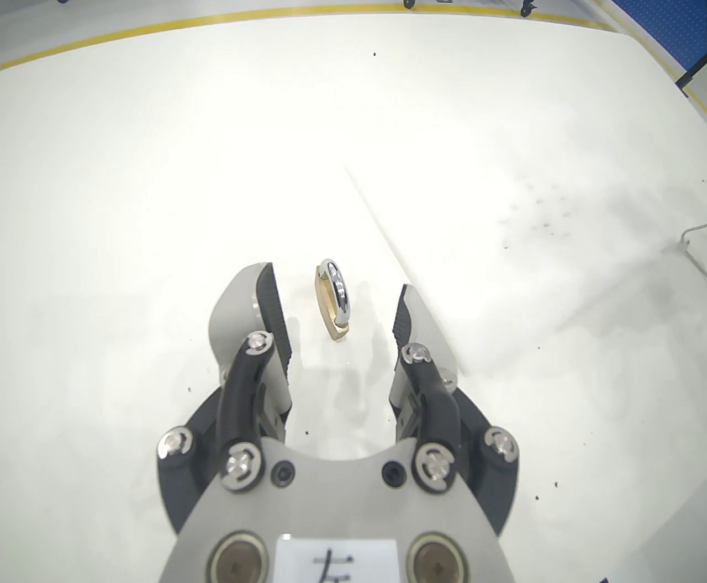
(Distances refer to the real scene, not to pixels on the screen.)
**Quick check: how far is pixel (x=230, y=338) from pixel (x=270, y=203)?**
about 5.8 in

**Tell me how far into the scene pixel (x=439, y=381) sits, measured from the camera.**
about 3.2 in

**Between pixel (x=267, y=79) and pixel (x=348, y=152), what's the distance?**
about 4.5 in

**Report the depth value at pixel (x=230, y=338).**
about 3.5 in

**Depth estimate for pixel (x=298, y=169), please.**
about 8.7 in

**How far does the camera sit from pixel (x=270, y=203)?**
about 8.2 in

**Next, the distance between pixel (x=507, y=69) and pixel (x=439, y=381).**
about 15.8 in

